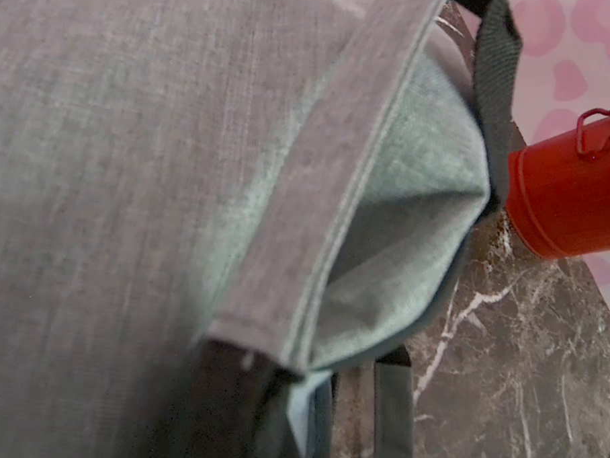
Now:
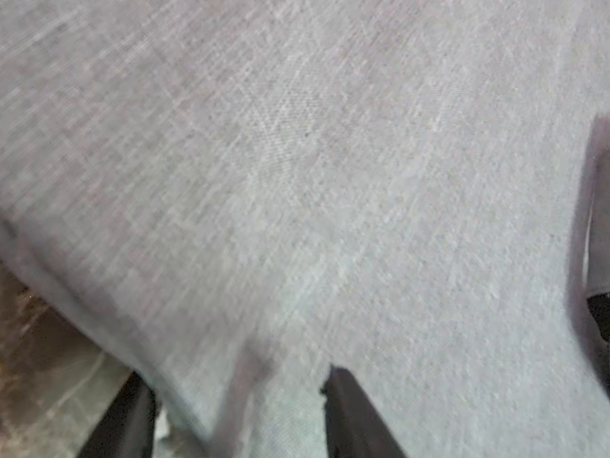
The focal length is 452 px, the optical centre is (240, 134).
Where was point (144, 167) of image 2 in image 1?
out of view
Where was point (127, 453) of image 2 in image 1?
on the gripper
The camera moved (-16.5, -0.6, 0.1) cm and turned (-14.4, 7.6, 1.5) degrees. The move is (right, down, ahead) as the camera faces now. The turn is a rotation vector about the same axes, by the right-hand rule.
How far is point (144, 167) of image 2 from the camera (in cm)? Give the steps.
In image 1: out of view, so can't triangulate
Depth: about 9.1 cm
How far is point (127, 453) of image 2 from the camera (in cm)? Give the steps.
In image 1: it moves with the camera, so can't triangulate
Depth: about 7.2 cm
